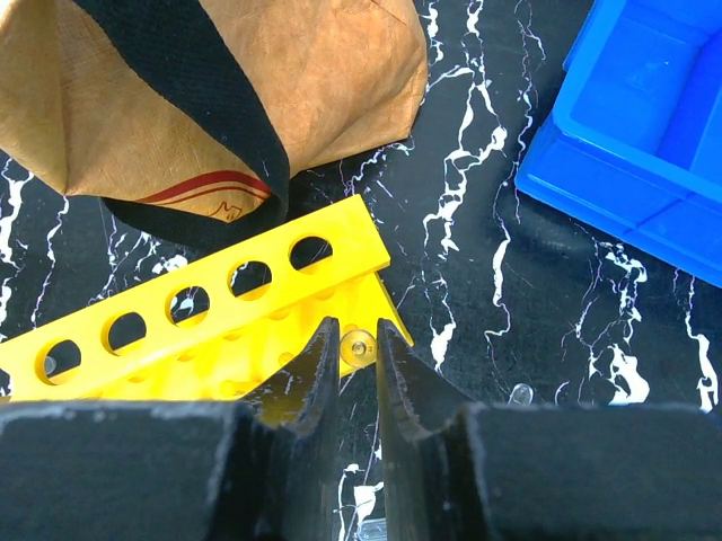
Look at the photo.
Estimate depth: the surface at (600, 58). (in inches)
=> 13.7 in.
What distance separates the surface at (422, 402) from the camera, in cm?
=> 7.9 cm.
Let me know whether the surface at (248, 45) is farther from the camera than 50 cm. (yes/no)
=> No.
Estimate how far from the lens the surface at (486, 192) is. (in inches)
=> 12.8 in.
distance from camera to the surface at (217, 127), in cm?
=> 14.7 cm.
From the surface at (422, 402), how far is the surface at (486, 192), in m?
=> 0.271 m.
